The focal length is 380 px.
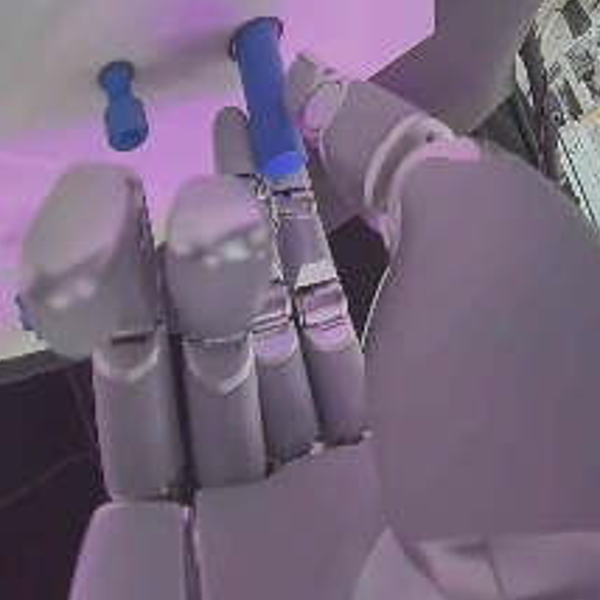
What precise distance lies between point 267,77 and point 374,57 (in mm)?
107

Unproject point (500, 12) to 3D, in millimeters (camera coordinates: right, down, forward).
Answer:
(143, -170, 215)

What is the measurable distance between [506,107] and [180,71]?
0.687m

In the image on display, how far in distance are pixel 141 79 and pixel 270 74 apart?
0.046 meters

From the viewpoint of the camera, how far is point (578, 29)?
1.883 meters

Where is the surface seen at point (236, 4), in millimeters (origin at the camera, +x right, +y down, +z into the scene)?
(-25, -78, 111)

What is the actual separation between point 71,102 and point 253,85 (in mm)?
62

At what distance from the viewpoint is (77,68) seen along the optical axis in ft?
0.324

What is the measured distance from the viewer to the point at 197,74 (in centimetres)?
13.1

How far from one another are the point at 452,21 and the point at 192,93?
0.555 ft

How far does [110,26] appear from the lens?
0.092 m

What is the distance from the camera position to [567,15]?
1.922 m

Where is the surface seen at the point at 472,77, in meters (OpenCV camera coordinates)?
(0.166, -0.176, 0.315)

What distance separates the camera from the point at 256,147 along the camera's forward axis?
118mm

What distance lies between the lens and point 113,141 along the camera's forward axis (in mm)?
104

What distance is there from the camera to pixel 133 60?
10.8 cm

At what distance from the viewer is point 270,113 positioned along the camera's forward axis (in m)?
0.116

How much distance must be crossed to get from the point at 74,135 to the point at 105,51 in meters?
0.035
